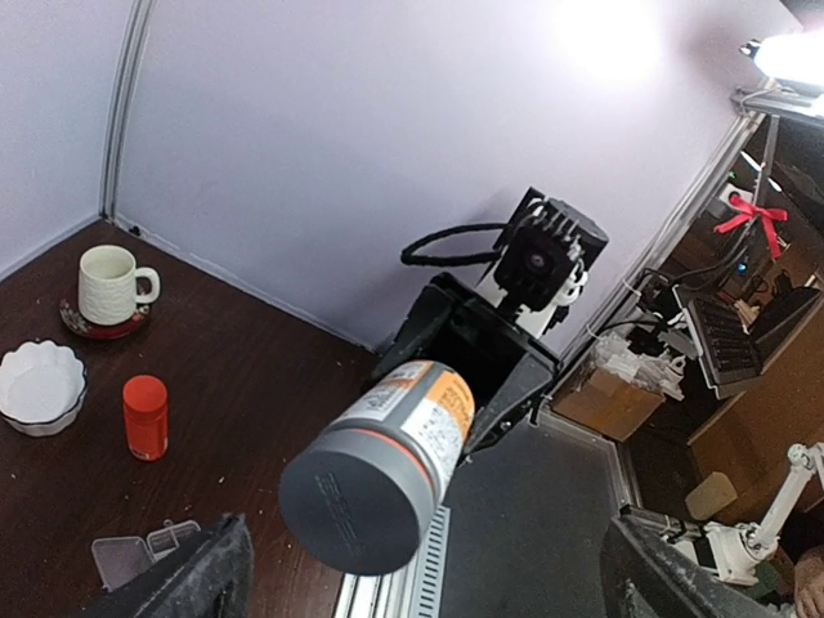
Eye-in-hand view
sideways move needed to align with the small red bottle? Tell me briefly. Probably 30.3 cm to the left.
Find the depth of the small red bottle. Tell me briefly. The depth is 39.3 cm.
